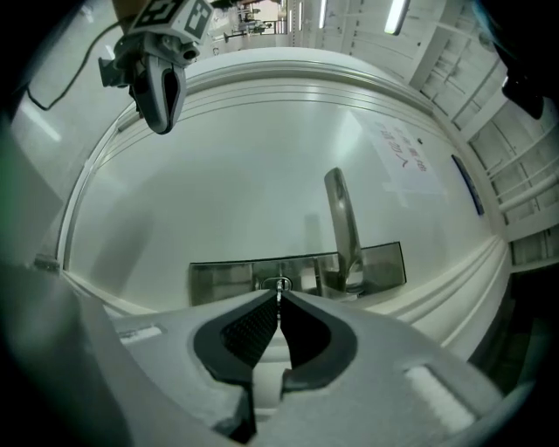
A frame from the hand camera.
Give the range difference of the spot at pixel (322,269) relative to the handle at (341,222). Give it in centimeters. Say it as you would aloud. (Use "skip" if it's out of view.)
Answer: Four centimetres
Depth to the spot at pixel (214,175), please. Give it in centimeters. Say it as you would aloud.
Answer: Twenty-two centimetres
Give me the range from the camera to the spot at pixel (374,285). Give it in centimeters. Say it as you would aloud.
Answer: Fifteen centimetres
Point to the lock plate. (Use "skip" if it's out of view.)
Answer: (218,278)
